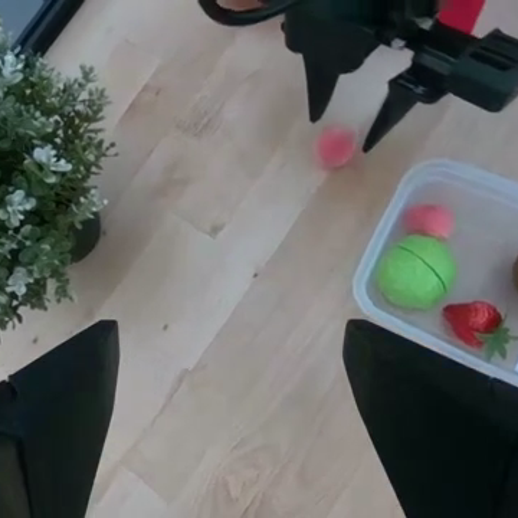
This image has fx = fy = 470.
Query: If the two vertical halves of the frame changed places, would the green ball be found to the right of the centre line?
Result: No
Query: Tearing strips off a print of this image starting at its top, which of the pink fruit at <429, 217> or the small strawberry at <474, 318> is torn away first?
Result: The pink fruit
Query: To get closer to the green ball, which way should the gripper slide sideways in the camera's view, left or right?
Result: Right
